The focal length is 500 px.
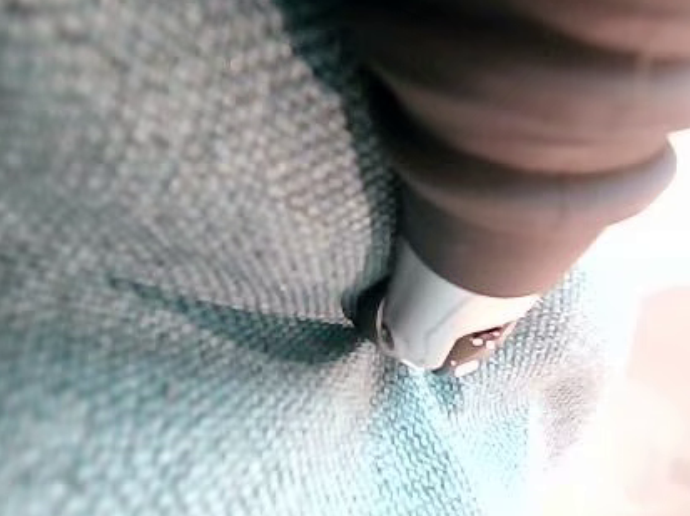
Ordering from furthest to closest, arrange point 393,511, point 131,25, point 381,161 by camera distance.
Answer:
point 393,511 → point 381,161 → point 131,25

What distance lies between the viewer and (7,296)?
55 mm

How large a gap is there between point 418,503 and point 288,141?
0.240 ft

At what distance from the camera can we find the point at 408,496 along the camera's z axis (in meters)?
0.10

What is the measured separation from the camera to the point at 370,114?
0.225ft

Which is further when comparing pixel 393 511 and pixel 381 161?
pixel 393 511

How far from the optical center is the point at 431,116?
0.06m

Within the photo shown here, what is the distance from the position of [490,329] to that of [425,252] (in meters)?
0.02

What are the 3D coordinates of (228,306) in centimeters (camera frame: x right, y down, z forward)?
(-1.7, 0.7, 7.2)

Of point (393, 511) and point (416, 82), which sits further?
point (393, 511)

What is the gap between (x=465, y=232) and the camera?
0.07 m

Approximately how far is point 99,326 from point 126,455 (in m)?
0.02

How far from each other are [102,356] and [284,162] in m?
0.03

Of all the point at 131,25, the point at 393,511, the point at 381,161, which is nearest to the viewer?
the point at 131,25

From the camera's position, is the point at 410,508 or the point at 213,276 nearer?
the point at 213,276

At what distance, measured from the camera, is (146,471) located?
62 millimetres

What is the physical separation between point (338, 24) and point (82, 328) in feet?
0.16

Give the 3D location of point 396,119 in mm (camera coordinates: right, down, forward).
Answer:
(7, -18, 67)

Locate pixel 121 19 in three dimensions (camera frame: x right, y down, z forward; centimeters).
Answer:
(-2.2, -2.3, 4.8)

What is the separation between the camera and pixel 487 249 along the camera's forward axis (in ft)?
0.23

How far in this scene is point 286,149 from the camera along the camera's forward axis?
6.3cm

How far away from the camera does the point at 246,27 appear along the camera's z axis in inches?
2.21

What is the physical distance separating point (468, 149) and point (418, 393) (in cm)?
5.5
